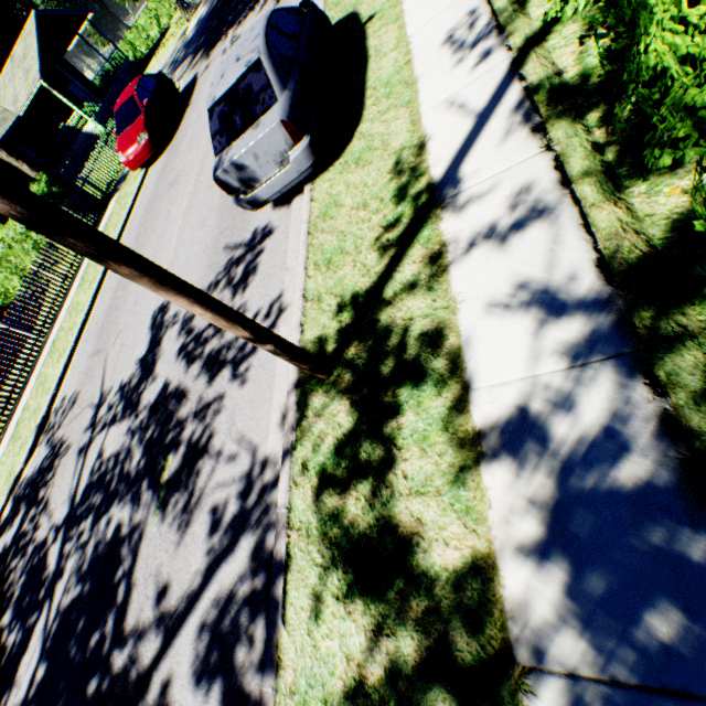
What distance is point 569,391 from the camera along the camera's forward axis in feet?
8.21

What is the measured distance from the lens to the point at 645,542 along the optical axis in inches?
78.5

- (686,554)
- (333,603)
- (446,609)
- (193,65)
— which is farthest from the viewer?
(193,65)

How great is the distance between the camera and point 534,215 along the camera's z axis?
3.20 meters

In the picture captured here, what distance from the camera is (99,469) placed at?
20.9 ft

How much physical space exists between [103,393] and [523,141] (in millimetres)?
8809

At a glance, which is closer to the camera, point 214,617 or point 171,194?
point 214,617

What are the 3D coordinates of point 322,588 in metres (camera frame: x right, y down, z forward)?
(-0.26, 1.99, 2.98)

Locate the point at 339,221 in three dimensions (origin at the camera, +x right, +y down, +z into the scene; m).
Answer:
(-0.19, -1.84, 4.92)

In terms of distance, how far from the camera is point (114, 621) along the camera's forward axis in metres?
4.52

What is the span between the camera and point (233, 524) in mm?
4008

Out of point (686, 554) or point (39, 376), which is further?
point (39, 376)

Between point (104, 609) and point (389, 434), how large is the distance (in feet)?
15.8

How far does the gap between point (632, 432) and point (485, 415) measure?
902 millimetres

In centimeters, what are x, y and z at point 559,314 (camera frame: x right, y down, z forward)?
(161, -30, 274)

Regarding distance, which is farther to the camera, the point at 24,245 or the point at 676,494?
the point at 24,245

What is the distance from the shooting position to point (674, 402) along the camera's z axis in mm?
2150

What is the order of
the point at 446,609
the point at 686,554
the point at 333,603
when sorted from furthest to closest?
the point at 333,603 > the point at 446,609 > the point at 686,554

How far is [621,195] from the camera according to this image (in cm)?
289

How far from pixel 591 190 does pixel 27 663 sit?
943cm

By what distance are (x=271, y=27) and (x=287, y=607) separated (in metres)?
7.80

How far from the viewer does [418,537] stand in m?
2.70

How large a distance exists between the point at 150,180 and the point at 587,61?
14086 mm
